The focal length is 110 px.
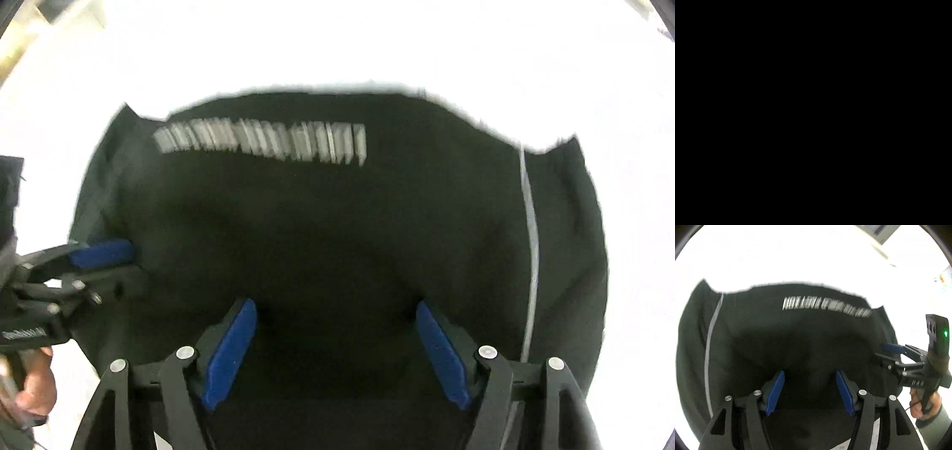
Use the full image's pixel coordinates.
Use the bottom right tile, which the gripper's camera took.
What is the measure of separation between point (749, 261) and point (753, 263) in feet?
0.072

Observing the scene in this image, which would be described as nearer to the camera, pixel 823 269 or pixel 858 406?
pixel 858 406

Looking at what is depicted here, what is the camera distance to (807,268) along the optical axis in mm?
291

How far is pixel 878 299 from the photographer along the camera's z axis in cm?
37.7

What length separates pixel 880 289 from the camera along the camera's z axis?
15.87 inches

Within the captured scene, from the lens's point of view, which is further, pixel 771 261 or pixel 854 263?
pixel 854 263

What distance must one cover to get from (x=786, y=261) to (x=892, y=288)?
1.960 ft

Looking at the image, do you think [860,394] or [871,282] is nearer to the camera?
[860,394]

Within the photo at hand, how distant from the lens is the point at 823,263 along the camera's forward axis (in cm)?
32.4

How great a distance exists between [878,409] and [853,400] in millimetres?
25

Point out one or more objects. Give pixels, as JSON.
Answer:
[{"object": "black upright housing", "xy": [938, 335]}, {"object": "grey-green sleeve", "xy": [934, 427]}]

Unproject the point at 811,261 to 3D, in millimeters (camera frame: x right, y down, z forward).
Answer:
(-4, -290, 306)

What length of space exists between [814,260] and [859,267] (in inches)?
8.99

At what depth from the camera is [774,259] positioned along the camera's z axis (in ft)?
0.823

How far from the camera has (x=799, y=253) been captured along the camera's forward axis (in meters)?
0.296

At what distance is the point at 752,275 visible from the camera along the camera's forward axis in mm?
214

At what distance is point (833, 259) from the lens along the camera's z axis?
1.124ft

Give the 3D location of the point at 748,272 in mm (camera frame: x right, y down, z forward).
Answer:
(-180, -193, 210)
